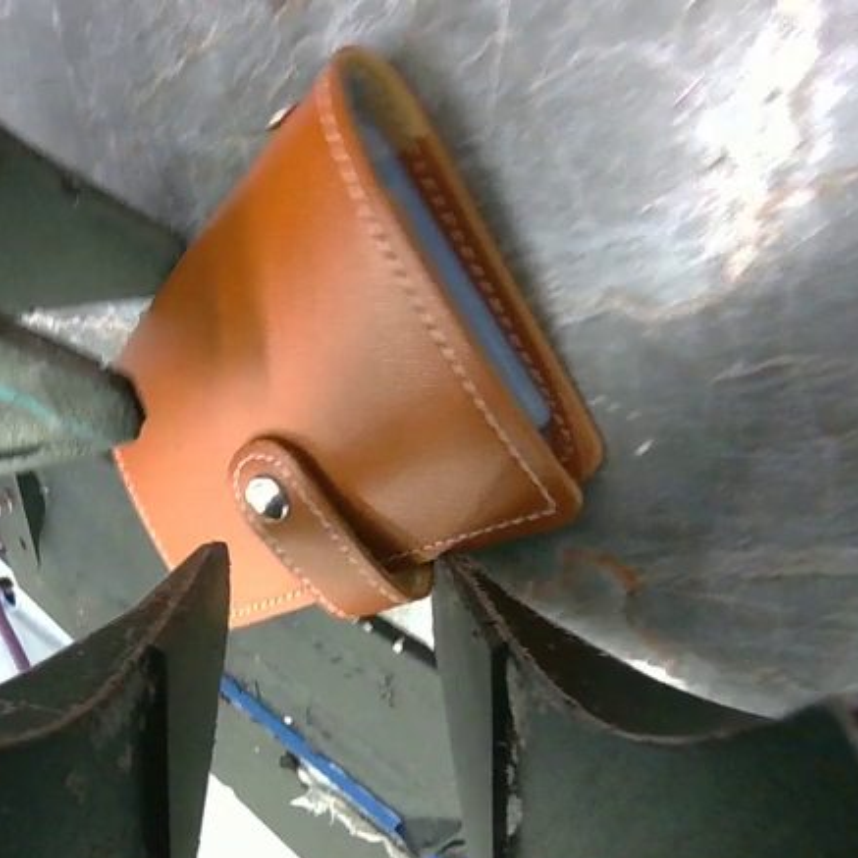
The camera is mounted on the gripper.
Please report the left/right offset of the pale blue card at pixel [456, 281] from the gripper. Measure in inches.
0.8 inches right

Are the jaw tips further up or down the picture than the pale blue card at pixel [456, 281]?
down

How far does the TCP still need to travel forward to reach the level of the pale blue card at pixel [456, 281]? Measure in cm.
1.2 centimeters

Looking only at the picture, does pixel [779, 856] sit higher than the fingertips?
no

